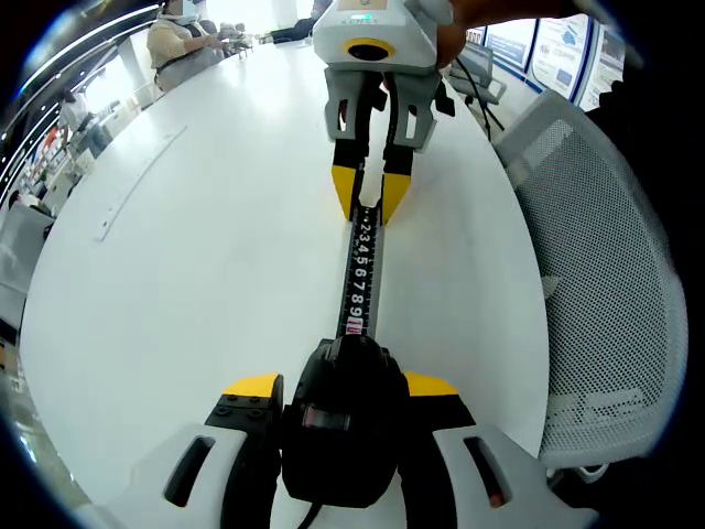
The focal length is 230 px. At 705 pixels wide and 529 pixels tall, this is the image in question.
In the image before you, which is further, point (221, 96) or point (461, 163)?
point (221, 96)

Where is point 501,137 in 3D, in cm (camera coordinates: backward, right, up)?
(-27.4, 25.1, 21.8)

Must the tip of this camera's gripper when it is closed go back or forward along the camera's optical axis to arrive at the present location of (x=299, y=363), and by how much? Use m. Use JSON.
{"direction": "forward", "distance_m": 0.040}

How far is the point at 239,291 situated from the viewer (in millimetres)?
180

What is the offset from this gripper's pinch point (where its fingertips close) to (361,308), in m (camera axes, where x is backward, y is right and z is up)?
(-0.055, 0.007, 0.031)

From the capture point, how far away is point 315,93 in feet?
1.212

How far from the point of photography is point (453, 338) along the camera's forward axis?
0.163 m

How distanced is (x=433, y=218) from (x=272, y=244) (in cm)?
15.4

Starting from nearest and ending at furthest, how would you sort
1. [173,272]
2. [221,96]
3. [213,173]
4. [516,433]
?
[516,433] → [173,272] → [213,173] → [221,96]

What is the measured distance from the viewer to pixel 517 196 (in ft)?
0.905

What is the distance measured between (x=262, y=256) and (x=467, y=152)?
30.3cm

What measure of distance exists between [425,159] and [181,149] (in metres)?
0.411

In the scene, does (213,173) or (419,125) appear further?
(213,173)

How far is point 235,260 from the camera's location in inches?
7.64

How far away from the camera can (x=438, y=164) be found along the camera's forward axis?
0.837 feet

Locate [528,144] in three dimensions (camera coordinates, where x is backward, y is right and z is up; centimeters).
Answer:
(-24.0, 27.8, 19.4)

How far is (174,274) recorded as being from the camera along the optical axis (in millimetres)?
187

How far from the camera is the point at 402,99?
136 millimetres

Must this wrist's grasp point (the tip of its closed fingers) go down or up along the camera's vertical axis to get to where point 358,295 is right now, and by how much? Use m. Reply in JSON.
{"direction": "up", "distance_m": 0.040}

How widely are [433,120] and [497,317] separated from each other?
0.168 meters

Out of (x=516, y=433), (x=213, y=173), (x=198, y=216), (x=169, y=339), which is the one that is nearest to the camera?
(x=516, y=433)

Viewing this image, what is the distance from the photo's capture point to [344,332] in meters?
0.165

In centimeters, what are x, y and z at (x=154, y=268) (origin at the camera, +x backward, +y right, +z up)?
(-19.1, -21.1, 0.3)

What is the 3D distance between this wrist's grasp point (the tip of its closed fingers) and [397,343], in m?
0.057

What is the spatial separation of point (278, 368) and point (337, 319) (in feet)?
0.190

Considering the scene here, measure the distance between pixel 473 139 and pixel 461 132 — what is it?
0.076 feet

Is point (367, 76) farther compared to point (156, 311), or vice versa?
point (156, 311)
